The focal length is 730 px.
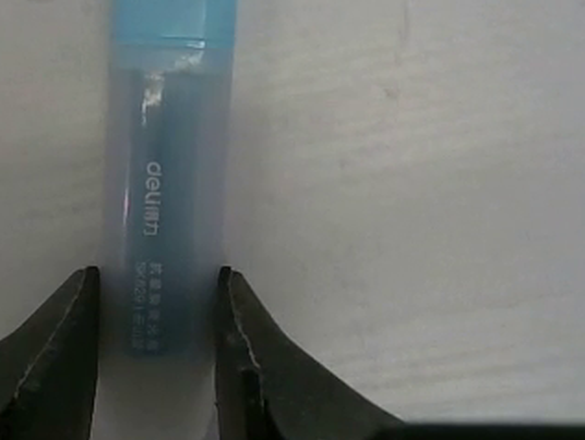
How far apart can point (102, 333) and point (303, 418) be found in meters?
0.075

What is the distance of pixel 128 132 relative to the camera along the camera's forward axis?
0.134m

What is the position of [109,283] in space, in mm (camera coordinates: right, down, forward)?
(-36, 13, 139)

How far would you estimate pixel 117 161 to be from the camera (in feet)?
0.445

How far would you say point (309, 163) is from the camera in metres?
0.150

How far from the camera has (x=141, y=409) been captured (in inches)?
5.60

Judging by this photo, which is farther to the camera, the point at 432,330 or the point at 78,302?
the point at 432,330

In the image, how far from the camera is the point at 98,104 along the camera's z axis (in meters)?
0.144

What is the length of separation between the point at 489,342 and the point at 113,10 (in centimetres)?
10.2

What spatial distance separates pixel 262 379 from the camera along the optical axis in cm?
8.9

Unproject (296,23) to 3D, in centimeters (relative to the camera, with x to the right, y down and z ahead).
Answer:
(0.0, -4.0, 14.8)

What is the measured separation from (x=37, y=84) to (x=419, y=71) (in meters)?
0.078

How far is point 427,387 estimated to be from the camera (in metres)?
0.156

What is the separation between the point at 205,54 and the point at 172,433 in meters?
0.075

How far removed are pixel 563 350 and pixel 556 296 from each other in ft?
0.037

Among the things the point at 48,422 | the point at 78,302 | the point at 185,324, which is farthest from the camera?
the point at 185,324

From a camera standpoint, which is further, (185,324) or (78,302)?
(185,324)

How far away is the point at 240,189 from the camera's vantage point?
0.149m

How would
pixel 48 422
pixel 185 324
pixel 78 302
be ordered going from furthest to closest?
pixel 185 324 → pixel 78 302 → pixel 48 422

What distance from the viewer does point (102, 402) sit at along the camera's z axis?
145 mm

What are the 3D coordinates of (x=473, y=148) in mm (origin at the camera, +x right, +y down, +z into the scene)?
(36, -15, 154)

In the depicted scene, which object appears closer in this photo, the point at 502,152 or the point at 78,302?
the point at 78,302
